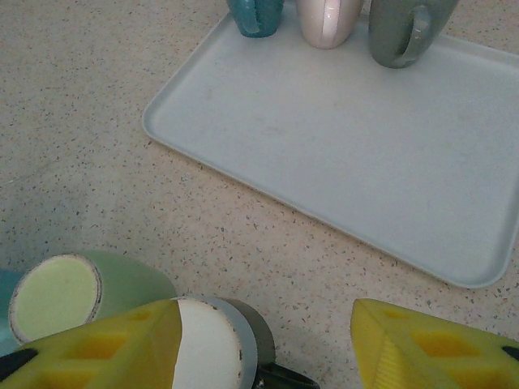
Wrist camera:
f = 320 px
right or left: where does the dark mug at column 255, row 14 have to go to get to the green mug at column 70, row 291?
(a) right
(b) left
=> (b)
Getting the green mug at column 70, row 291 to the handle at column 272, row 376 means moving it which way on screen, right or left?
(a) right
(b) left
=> (a)
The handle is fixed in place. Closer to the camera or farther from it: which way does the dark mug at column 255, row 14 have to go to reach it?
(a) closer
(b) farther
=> (a)
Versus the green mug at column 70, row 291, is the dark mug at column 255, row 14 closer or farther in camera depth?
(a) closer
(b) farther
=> (b)
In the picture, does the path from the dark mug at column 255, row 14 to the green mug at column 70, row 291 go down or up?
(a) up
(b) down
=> (b)
